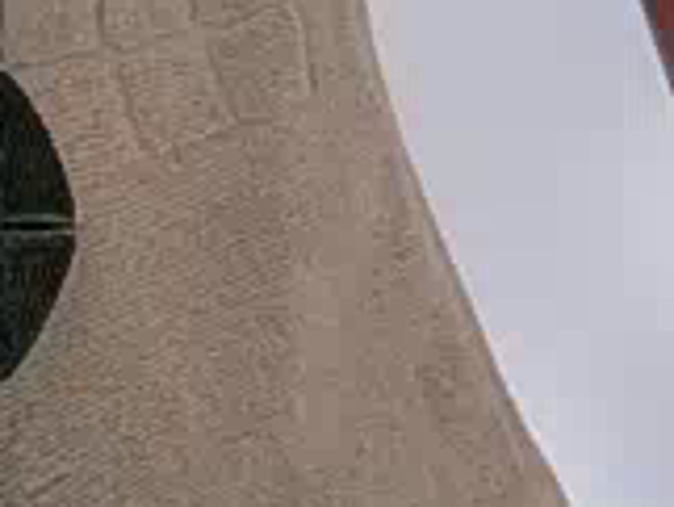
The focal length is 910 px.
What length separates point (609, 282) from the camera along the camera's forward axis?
14.81 inches

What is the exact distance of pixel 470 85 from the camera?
1.117 feet

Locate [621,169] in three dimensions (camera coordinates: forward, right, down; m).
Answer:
(0.394, 0.126, -0.037)

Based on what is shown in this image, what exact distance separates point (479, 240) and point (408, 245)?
0.041m

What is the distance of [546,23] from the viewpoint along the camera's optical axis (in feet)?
1.233

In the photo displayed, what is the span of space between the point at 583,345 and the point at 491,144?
0.090m

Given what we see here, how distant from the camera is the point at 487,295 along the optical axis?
12.91 inches

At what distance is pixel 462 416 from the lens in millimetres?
304

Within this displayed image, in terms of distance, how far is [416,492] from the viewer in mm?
287

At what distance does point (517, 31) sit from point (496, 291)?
11.0cm

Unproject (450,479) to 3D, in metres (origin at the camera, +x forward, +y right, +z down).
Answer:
(0.297, 0.037, 0.074)

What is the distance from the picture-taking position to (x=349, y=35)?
0.968 feet

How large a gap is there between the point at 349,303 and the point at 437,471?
0.207 ft

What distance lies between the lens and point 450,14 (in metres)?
0.340

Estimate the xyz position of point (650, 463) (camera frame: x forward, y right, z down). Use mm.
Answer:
(377, 132, 88)

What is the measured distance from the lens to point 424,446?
29.3cm

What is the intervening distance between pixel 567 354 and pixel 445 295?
72 mm
